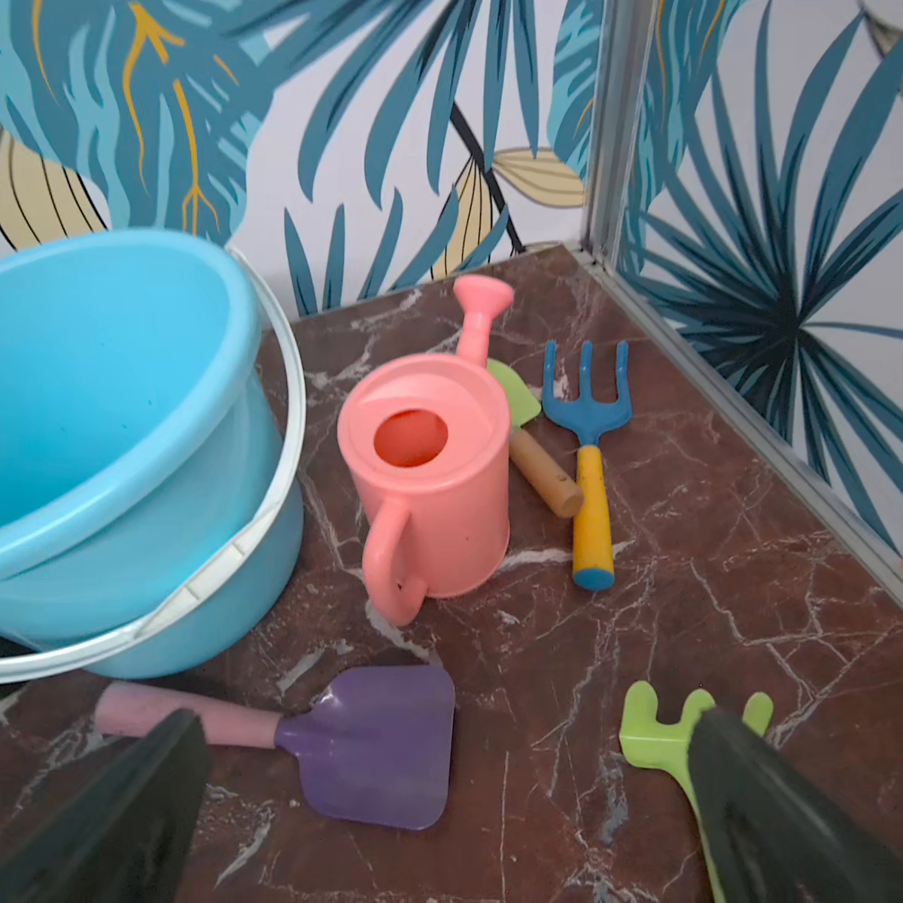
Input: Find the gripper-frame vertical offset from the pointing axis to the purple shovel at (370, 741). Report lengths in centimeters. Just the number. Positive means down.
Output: 17.5
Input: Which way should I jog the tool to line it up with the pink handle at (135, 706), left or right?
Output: left
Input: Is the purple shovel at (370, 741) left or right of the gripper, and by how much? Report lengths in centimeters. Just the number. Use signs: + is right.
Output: -4.3
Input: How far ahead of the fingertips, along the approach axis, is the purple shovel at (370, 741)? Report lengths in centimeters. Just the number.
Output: 12.1
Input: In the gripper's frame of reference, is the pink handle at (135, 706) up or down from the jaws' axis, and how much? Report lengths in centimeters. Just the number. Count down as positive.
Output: 16.3
